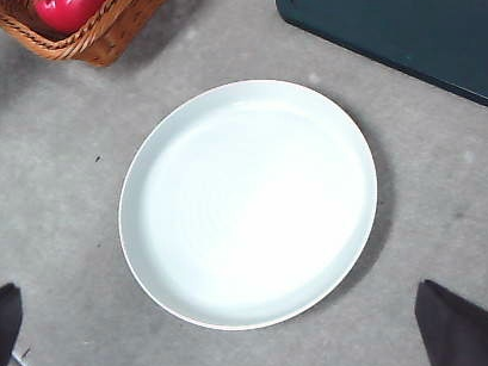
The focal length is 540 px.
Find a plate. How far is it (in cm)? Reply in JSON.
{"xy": [247, 202], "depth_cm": 38.4}
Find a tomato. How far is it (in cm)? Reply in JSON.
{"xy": [72, 0], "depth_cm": 45.2}
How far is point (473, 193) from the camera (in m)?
0.341
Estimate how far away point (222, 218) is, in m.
0.385
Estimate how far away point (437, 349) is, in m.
0.111
